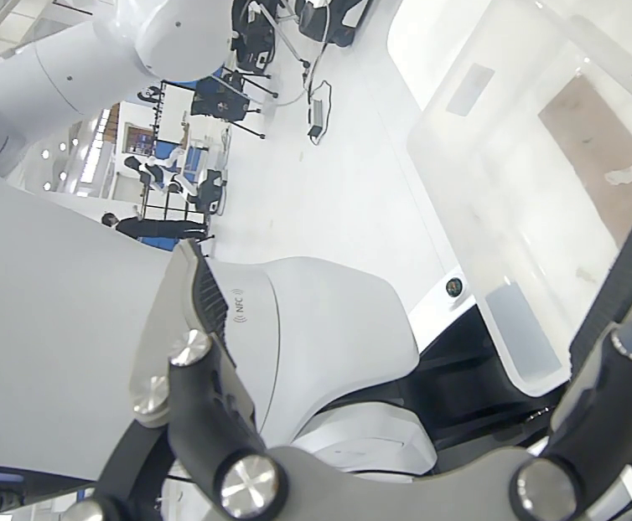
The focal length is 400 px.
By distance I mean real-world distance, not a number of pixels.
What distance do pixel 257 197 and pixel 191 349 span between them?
3484mm

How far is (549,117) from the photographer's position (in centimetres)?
35.8

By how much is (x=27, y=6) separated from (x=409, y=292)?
19.473ft

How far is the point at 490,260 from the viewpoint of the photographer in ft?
1.316

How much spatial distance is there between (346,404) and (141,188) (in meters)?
4.635

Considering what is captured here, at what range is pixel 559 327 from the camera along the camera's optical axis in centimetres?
34.0

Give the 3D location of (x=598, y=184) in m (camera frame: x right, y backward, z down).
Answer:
(0.253, -0.311, -0.066)

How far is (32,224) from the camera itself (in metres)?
0.361

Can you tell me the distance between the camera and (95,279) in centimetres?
37.0

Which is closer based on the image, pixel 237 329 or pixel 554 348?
pixel 554 348

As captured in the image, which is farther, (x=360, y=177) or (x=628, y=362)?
(x=360, y=177)

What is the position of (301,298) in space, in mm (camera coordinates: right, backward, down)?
(-8, -477, 42)

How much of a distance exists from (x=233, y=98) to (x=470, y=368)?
10.750ft

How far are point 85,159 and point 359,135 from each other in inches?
153.14

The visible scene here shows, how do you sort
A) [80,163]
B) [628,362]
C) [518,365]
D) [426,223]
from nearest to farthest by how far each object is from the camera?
[628,362], [518,365], [426,223], [80,163]

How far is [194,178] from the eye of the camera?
4387mm

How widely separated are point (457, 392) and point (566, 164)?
0.649 m

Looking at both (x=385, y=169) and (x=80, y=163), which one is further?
(x=80, y=163)

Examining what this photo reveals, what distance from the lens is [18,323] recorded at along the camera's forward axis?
319 mm

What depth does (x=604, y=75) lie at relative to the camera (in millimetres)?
306

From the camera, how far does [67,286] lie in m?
0.354

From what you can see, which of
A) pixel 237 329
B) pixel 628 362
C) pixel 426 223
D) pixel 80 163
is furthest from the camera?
pixel 80 163

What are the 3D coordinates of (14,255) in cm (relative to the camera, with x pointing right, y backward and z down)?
(-22.4, -33.7, -0.5)
